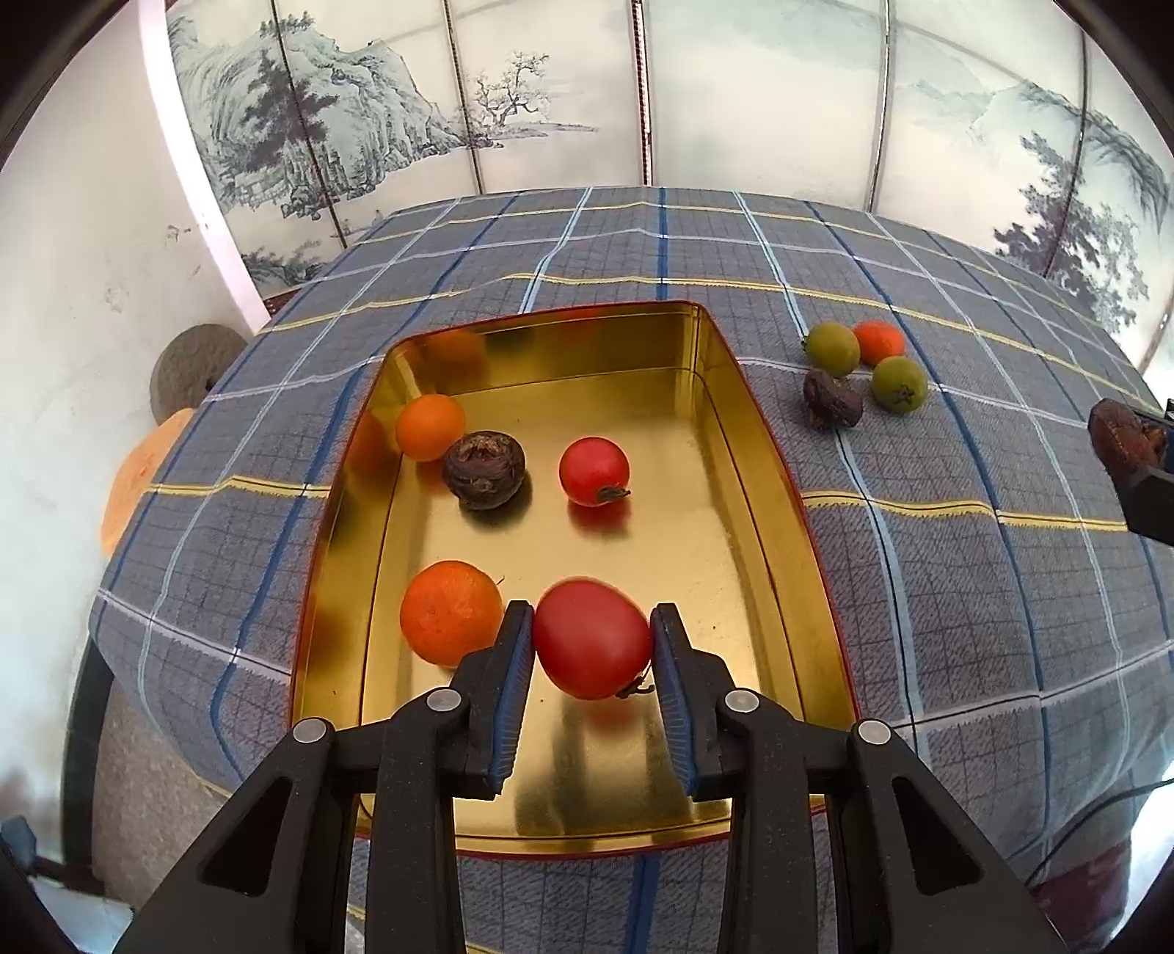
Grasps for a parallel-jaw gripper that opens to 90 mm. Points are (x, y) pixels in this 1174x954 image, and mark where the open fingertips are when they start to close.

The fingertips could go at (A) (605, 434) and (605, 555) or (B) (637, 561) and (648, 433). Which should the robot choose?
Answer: A

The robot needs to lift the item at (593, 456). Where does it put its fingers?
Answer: [[539, 495], [653, 481]]

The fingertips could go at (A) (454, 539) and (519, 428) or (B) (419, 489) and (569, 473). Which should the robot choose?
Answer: A

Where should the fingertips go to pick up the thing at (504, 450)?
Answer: [[432, 506], [547, 459]]

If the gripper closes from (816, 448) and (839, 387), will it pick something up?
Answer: Yes

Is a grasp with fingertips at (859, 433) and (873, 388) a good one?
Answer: No

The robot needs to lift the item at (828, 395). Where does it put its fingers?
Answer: [[787, 393], [869, 432]]

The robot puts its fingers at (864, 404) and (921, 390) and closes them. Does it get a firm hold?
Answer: Yes

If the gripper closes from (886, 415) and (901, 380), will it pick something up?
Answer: Yes

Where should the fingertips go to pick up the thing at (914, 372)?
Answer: [[870, 365], [922, 431]]

